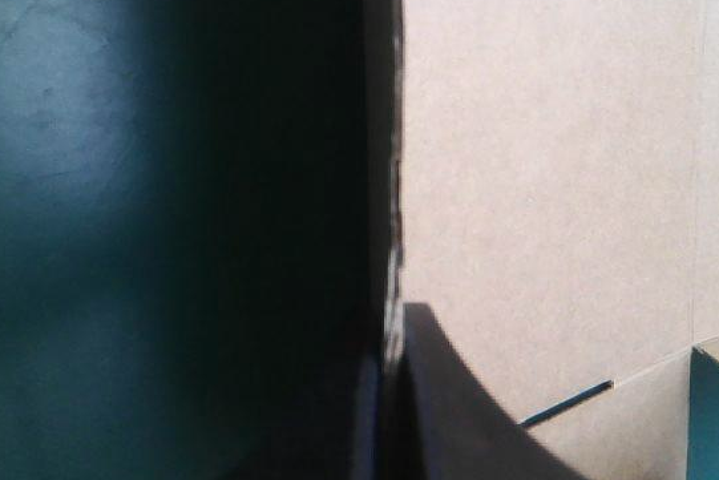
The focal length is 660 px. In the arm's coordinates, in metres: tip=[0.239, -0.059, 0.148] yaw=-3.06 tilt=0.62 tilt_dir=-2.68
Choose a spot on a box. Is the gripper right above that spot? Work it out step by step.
Box: pixel (548, 161)
Where the gripper would land: (240, 268)
Offset right in the image ≈ 0.123 m
Offset up in the image ≈ 0.019 m
Image right, in the arm's axes = (cos(yaw), sin(yaw)) = (cos(-3.06), sin(-3.06)) = (-0.997, -0.082)
Image up, in the arm's axes = (-sin(yaw), cos(yaw)) = (0.082, -0.997)
Move = offset right × image right + offset up × image up = 0.123 × (-0.997, -0.082) + 0.019 × (0.082, -0.997) = (-0.121, -0.029) m
Target = tip + move = (0.239, -0.059) + (-0.121, -0.029) = (0.118, -0.088) m
Length of the move = √((-0.121)² + (-0.029)²) = 0.124 m
Lined up (within 0.02 m)? 0.124 ≥ 0.02, so no
